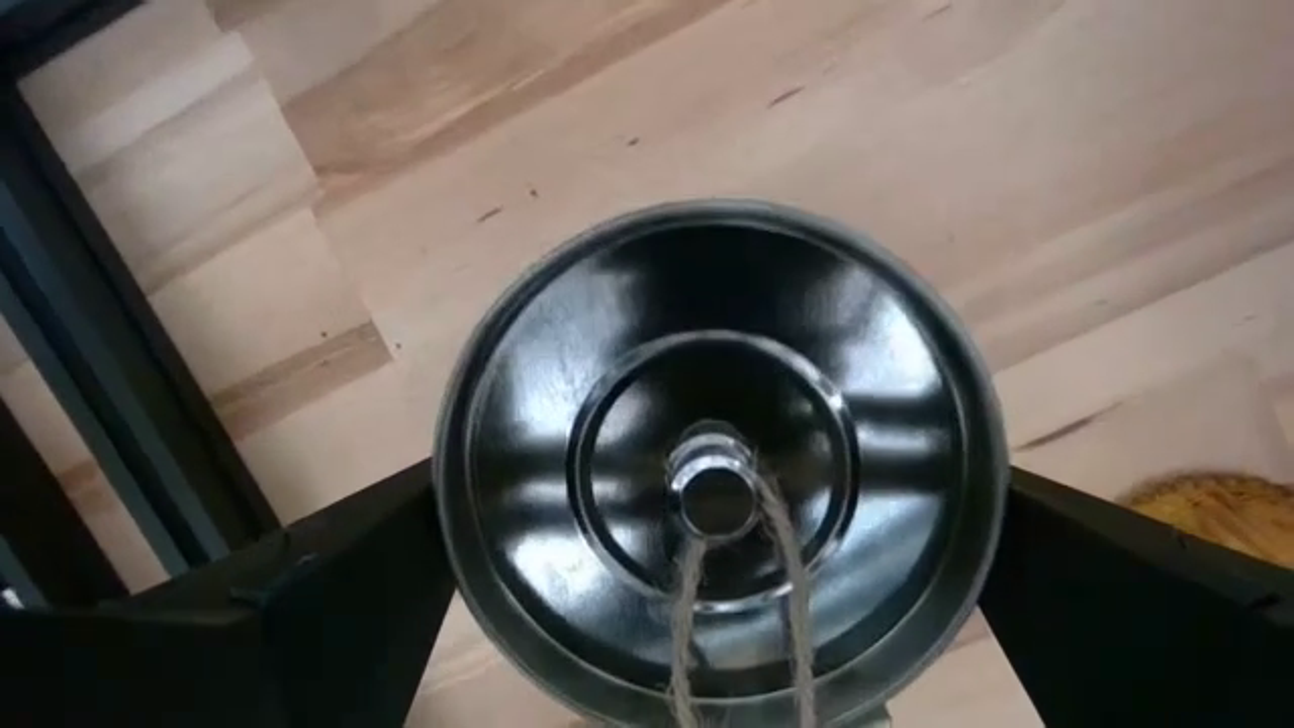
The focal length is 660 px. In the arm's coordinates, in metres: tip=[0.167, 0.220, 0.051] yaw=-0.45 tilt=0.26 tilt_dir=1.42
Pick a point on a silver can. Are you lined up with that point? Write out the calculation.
Silver can: pixel (609, 365)
Going straight down, the gripper lands at: (712, 484)
Error right in the image: about -0.014 m
Error up in the image: about 0.022 m
Image right, in the arm's axes = (cos(yaw), sin(yaw)) = (cos(-0.45), sin(-0.45)) = (0.900, -0.435)
Image up, in the arm's axes = (-sin(yaw), cos(yaw)) = (0.435, 0.900)
Move = error right * image right + error up * image up = -0.014 * (0.900, -0.435) + 0.022 * (0.435, 0.900) = (-0.003, 0.026) m
Goal = tip + move = (0.167, 0.220) + (-0.003, 0.026) = (0.164, 0.246) m
Distance to move = sqrt((-0.003)^2 + 0.026^2) = 0.026 m
Lined up (within 0.02 m)? 0.026 >= 0.02, so no
